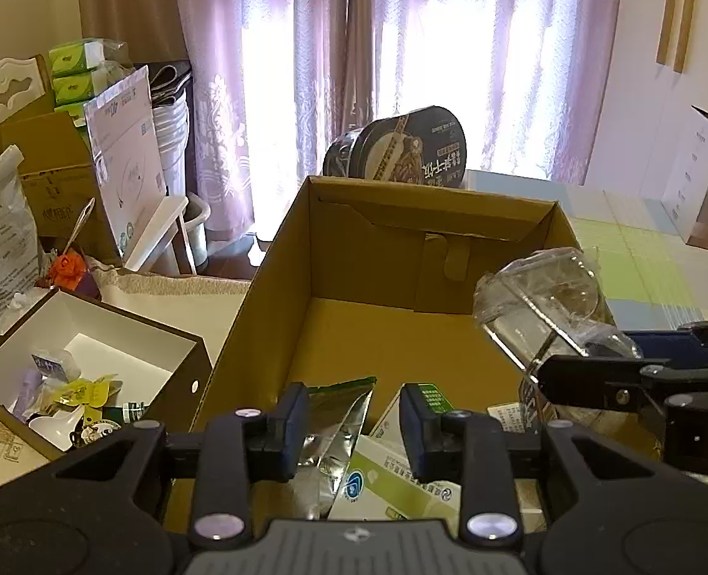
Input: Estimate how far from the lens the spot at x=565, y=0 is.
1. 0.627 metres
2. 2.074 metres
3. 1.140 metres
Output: 3.
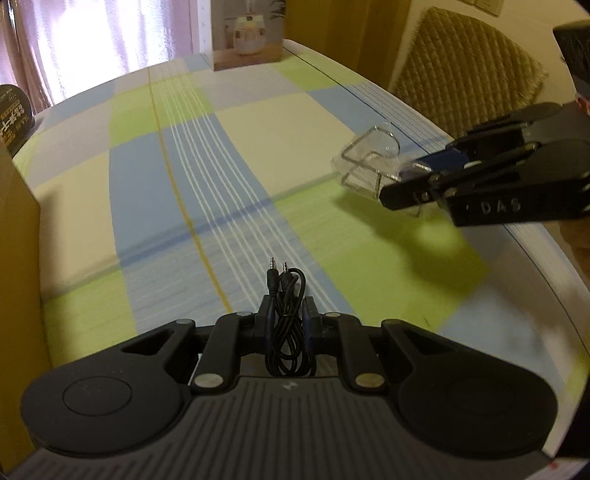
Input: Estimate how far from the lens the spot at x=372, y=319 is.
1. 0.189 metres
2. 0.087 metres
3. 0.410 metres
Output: 1.
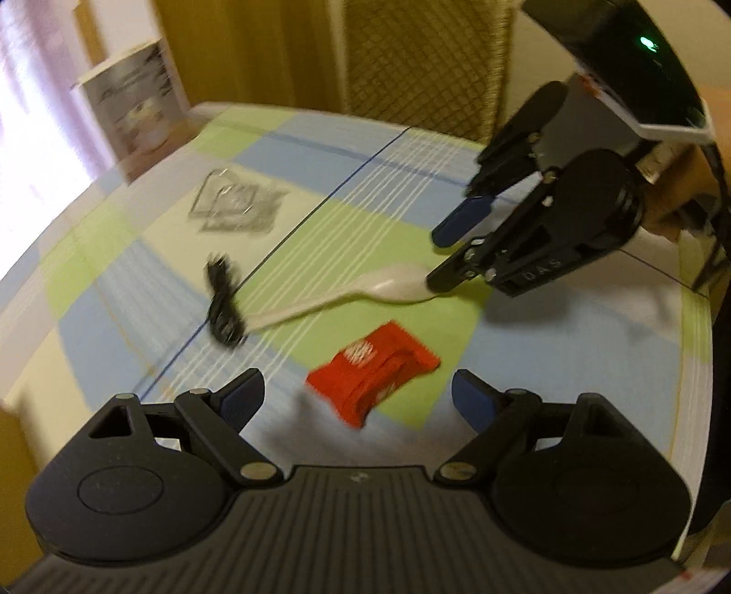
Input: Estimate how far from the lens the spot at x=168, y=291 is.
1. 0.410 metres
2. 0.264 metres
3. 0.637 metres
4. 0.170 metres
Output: 2.
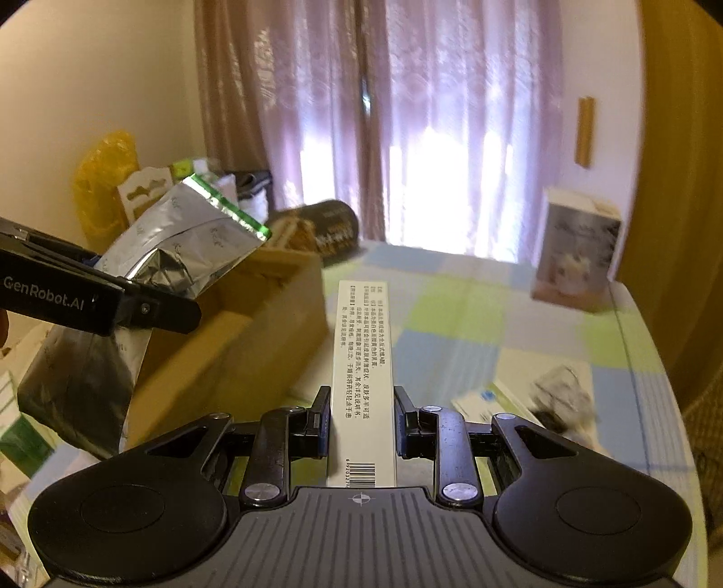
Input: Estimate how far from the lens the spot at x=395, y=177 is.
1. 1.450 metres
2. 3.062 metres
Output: 1.
